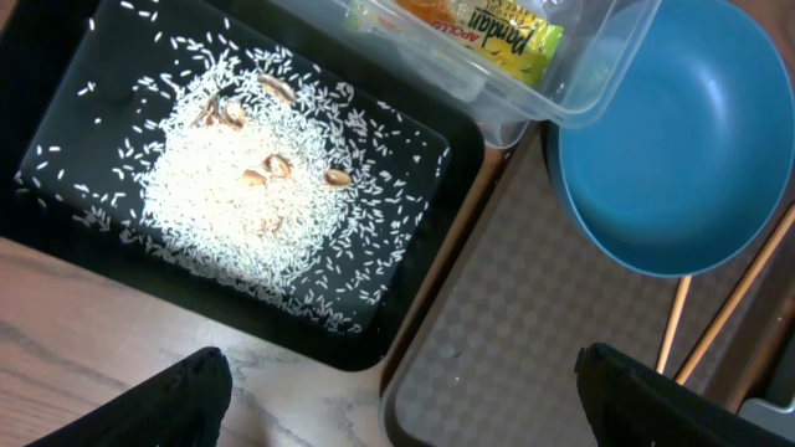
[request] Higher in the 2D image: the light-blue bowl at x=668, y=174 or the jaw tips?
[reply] The light-blue bowl at x=668, y=174 is higher in the 2D image.
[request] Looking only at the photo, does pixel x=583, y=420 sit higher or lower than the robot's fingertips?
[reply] Pixel x=583, y=420 is lower in the photo.
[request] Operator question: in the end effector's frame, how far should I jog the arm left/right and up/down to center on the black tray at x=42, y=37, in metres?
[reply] Shift 0.207 metres left and 0.067 metres up.
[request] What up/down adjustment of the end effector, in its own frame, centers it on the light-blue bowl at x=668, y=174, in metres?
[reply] The gripper should go 0.039 metres down.
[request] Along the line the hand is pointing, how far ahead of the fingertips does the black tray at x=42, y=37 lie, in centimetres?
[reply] Still 18.5 centimetres.
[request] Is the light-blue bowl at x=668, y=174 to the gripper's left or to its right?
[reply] right
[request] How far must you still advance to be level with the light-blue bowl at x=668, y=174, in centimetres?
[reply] Approx. 25.4 centimetres.
